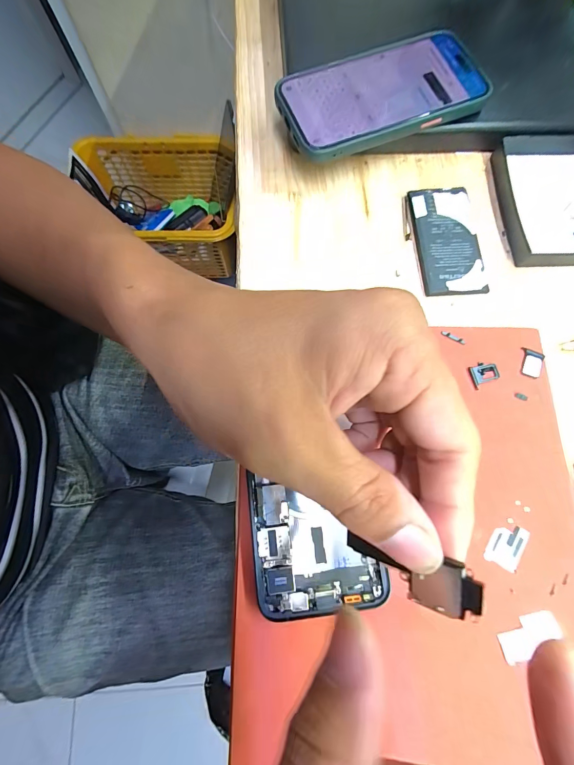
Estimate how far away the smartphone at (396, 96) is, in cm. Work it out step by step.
Opposite edges: (286, 125), (478, 66)
Physical size across the line of sight ≈ 14.6 cm
Size in the image = √((478 − 286)² + (125 − 66)²) = 201 px
Focal length ≈ 330 px
Distance from the camera = focal length × physical size / size in the image = 330 × 14.6 / 201 = 24.0 cm
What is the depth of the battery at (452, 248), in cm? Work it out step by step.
Opposite edges: (430, 189), (455, 295)
Physical size across the line of sight ≈ 7.9 cm
Size in the image = √((455 − 430)² + (295 − 189)²) = 109 px
Distance from the camera = focal length × physical size / size in the image = 330 × 7.9 / 109 = 23.9 cm
